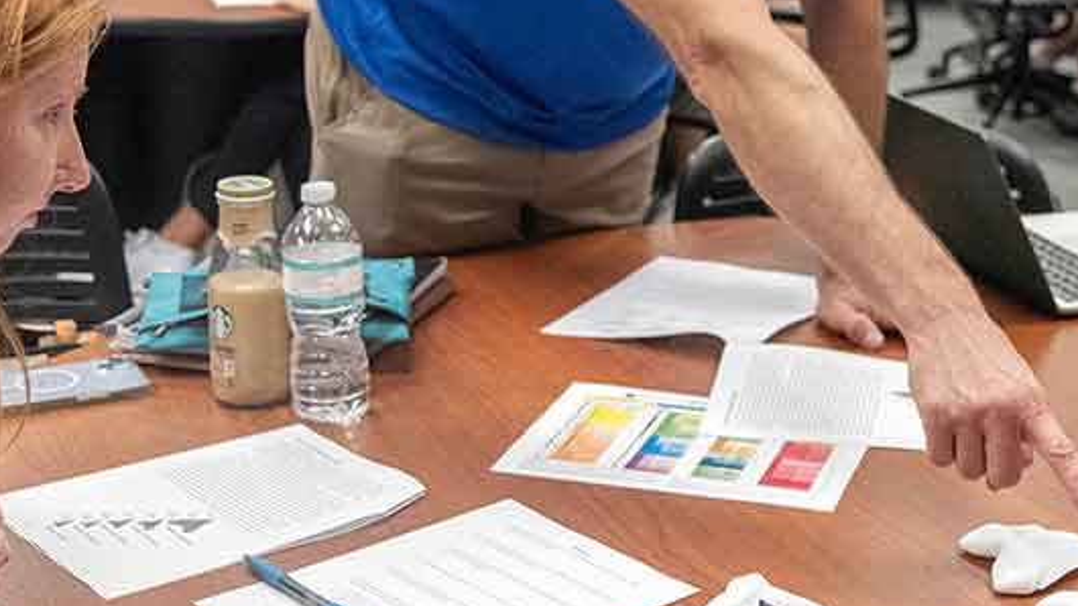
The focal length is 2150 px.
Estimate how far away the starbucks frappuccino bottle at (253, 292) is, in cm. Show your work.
Opposite edges: (249, 176), (247, 408)
True size: about 22.0 cm
Apparent size = sqrt((249 - 247)^2 + (408 - 176)^2) = 232 px
Depth = focal length * true size / apparent size = 2150 * 22.0 / 232 = 203.9 cm
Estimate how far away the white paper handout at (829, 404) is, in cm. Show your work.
Opposite edges: (710, 389), (918, 412)
True size: about 20.3 cm
Apparent size = sqrt((918 - 710)^2 + (412 - 389)^2) = 209 px
Depth = focal length * true size / apparent size = 2150 * 20.3 / 209 = 208.8 cm
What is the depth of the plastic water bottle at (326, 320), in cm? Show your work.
Opposite edges: (319, 180), (329, 427)
True size: about 23.4 cm
Apparent size = sqrt((329 - 319)^2 + (427 - 180)^2) = 247 px
Depth = focal length * true size / apparent size = 2150 * 23.4 / 247 = 203.7 cm
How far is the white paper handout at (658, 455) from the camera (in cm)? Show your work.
Opposite edges: (529, 427), (858, 467)
True size: about 30.0 cm
Apparent size = sqrt((858 - 529)^2 + (467 - 427)^2) = 331 px
Depth = focal length * true size / apparent size = 2150 * 30.0 / 331 = 194.9 cm
